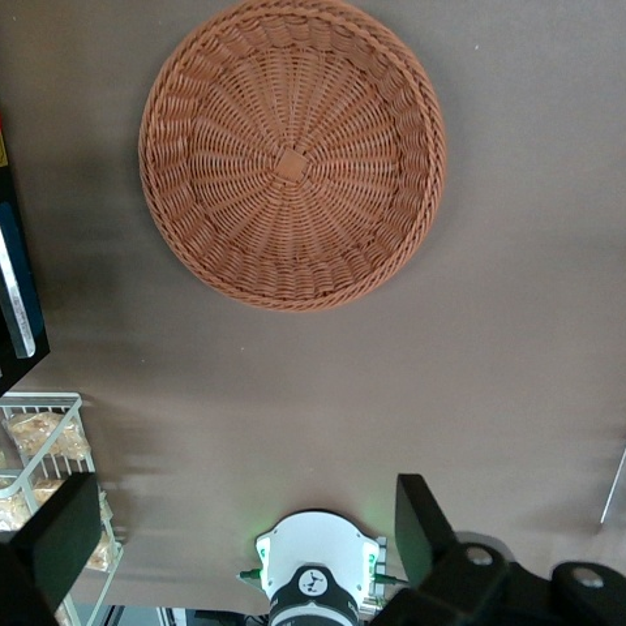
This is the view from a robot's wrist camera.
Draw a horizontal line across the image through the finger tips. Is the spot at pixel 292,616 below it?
Yes.
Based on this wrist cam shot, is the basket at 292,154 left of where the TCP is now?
no
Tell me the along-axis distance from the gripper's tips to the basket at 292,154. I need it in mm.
382 mm along the approach axis.
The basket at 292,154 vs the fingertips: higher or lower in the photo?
In the photo, the basket at 292,154 appears higher than the fingertips.
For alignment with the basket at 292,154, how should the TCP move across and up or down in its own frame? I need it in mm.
The gripper should go 18 mm right and 159 mm up.
